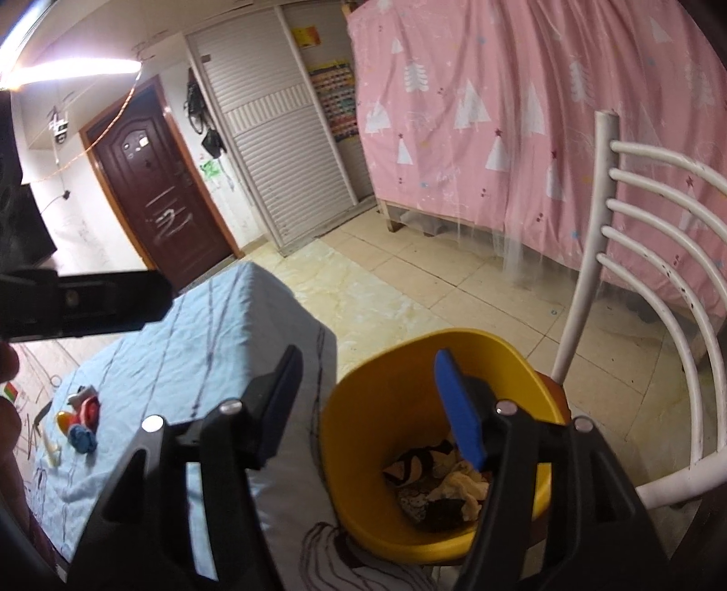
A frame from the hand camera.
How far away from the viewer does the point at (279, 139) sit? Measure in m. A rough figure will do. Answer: About 1.7 metres from the camera.
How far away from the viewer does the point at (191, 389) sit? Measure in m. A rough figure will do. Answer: About 0.2 metres from the camera.
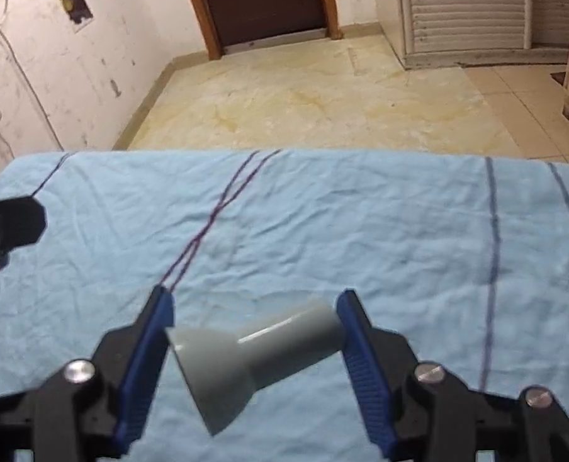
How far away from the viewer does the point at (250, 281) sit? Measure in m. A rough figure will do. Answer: About 0.2 metres from the camera.
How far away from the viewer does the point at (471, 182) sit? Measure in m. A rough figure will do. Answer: About 0.2 metres from the camera.
